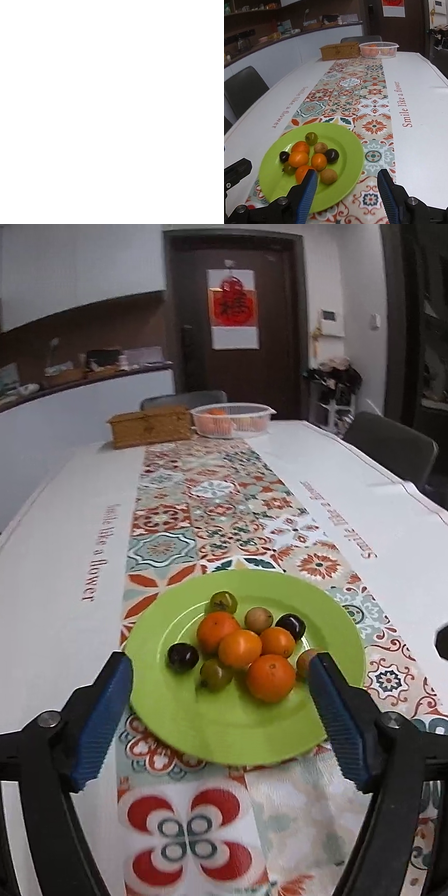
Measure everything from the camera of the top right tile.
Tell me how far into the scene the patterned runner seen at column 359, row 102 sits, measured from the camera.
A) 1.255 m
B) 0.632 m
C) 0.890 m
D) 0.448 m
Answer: D
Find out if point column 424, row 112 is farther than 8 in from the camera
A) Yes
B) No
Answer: A
